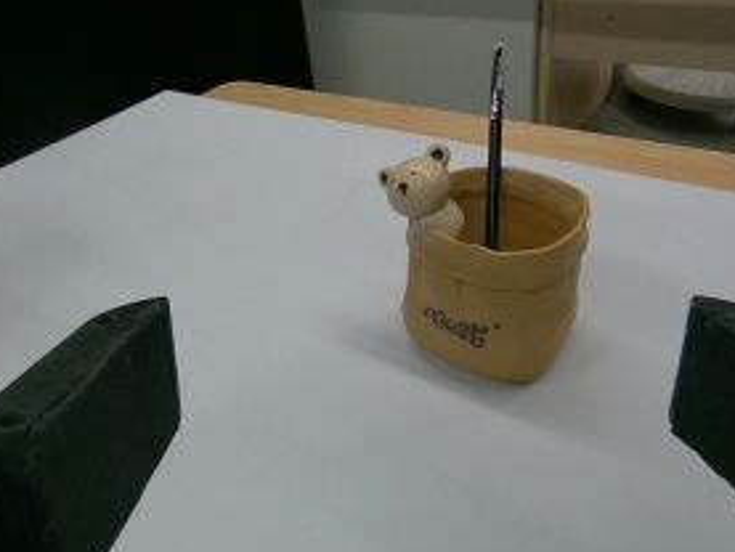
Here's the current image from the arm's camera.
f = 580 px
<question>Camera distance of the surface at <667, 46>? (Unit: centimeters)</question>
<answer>Somewhere near 130.0 cm.</answer>
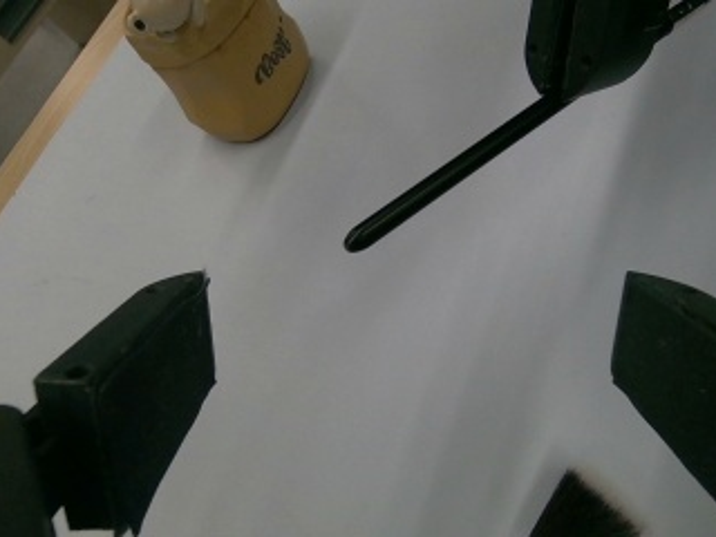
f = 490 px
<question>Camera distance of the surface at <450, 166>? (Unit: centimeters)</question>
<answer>Somewhere near 12.1 cm.</answer>
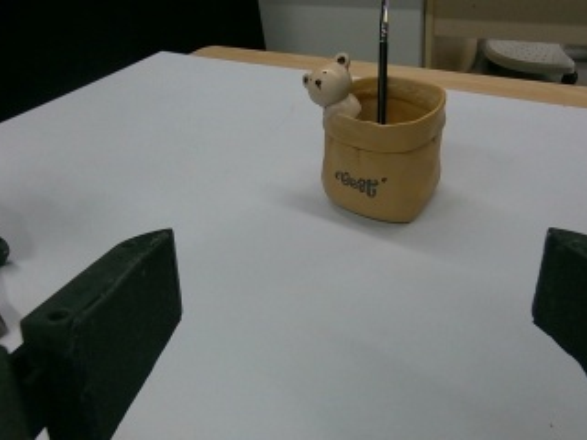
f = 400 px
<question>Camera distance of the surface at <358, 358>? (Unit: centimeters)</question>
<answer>Somewhere near 20.1 cm.</answer>
